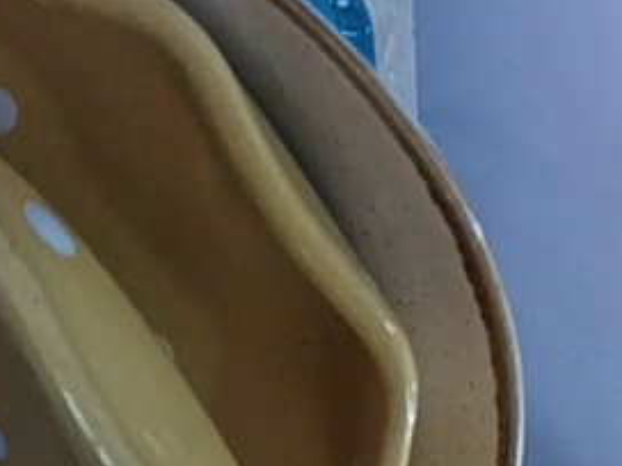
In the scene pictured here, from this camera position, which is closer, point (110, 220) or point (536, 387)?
point (110, 220)

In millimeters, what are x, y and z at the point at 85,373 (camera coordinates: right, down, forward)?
(-19, 12, 67)

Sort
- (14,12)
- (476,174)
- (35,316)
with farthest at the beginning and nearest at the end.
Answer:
(476,174)
(14,12)
(35,316)

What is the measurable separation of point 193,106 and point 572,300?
24.32 inches

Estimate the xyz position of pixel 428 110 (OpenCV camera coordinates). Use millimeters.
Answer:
(98, -102, 663)

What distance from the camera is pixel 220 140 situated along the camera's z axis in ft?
0.32

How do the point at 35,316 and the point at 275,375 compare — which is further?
the point at 275,375

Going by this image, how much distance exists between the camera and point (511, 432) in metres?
0.11

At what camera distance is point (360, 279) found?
4.03 inches

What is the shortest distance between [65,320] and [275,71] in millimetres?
49

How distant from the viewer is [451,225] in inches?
4.12

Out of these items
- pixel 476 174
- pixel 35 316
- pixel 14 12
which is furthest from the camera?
pixel 476 174

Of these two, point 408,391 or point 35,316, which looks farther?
point 408,391

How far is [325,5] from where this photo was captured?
42.9 cm

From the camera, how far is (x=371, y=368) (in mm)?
103

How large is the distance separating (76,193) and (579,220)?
1.897 ft

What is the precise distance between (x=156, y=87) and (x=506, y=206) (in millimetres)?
594

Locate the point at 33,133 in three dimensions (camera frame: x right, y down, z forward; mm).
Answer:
(-39, -14, 110)

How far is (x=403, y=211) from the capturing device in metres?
0.10

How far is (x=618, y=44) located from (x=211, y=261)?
536 millimetres

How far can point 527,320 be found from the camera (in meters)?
0.69

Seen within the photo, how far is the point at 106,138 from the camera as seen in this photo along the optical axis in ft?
0.34
